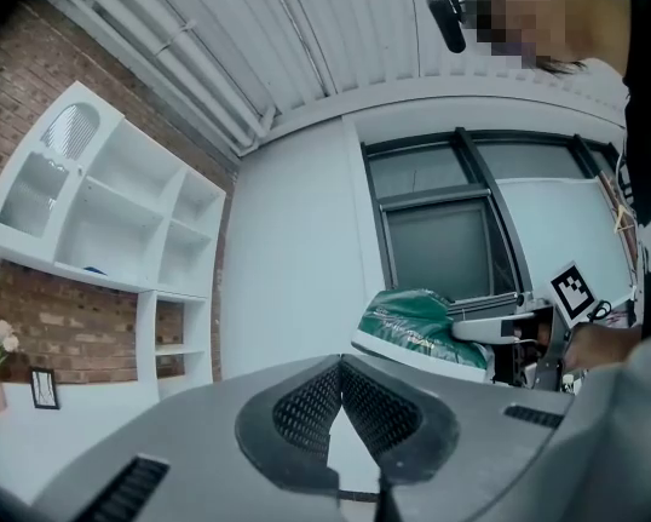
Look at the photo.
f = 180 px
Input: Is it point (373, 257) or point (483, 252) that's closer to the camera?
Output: point (373, 257)
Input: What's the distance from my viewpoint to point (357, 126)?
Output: 134.3cm
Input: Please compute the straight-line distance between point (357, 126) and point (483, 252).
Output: 142.9cm
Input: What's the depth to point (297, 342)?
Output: 96.1cm
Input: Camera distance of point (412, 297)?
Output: 21.7cm
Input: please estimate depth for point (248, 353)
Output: 105.8cm
